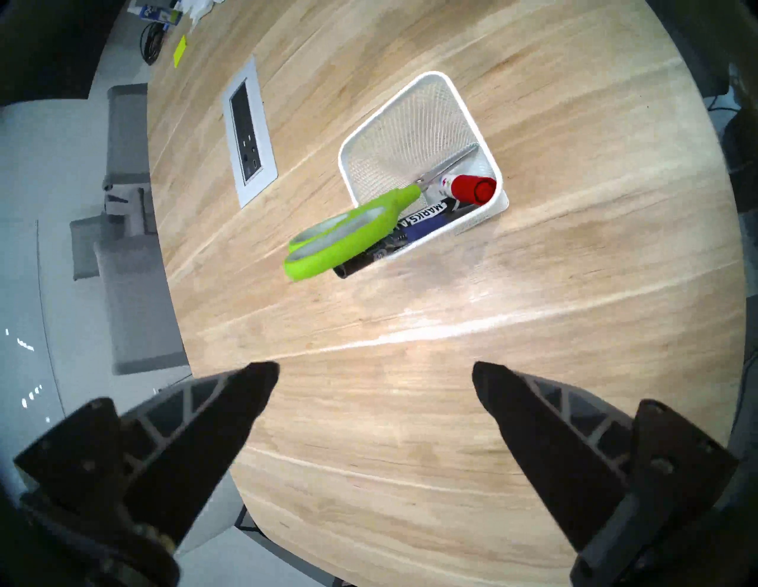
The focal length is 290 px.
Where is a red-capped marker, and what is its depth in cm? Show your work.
Location: (467, 189)
Endpoints: (465, 203), (468, 175)
Size in the image = sqrt((468 - 465)^2 + (203 - 175)^2) = 28 px
Real size: about 1.8 cm
Depth = focal length * real size / size in the image = 290 * 1.8 / 28 = 18.6 cm
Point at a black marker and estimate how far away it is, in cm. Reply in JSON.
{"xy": [409, 229], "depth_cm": 19.2}
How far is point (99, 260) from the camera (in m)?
0.762
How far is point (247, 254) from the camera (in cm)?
50.0
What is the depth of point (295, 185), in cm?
40.5
